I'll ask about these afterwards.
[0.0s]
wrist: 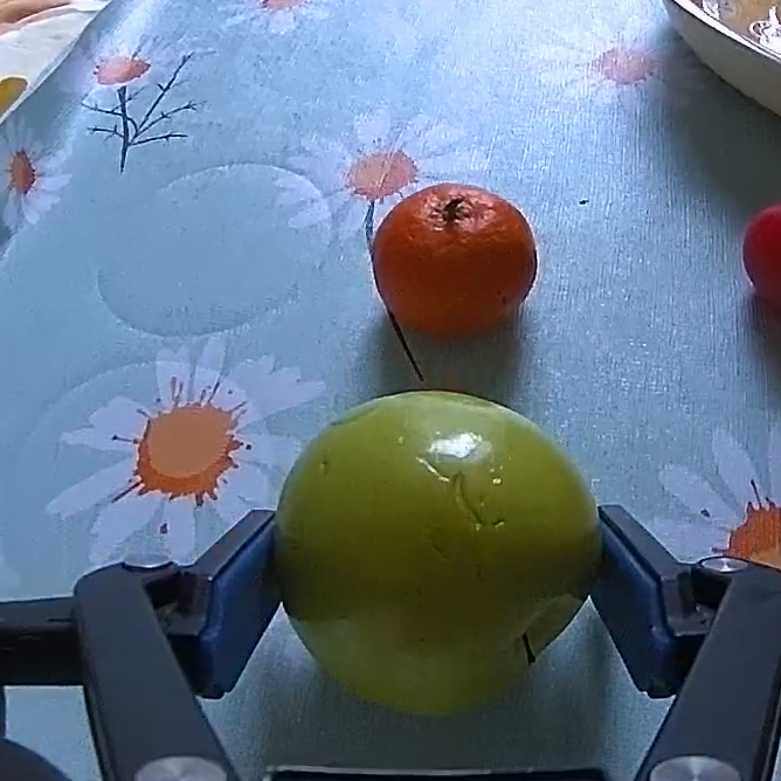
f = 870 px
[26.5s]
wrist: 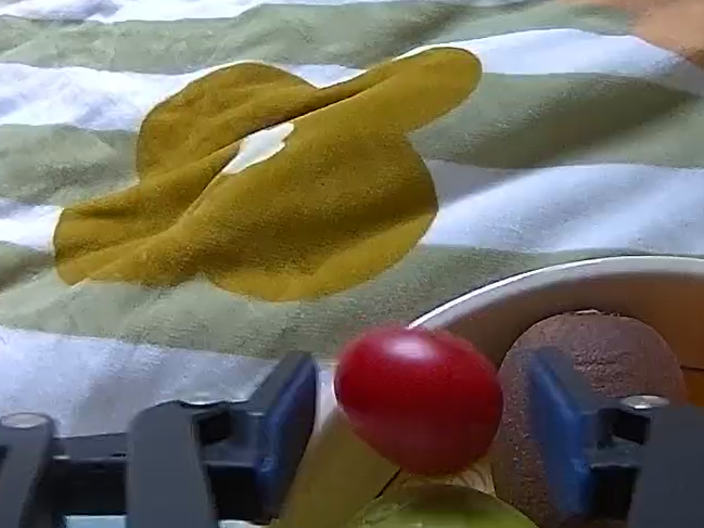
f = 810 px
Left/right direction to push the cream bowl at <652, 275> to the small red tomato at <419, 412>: left.
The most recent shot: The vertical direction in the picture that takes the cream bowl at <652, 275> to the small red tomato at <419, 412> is down.
